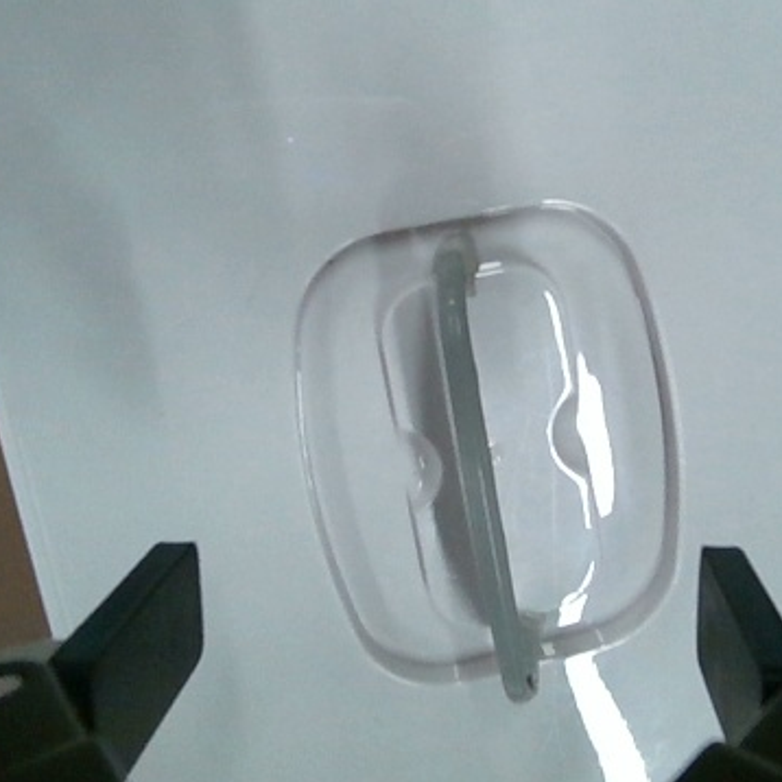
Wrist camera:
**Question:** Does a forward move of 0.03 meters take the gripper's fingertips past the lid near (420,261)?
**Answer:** no

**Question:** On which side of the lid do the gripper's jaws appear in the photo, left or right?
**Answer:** right

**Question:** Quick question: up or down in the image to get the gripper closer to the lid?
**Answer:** up

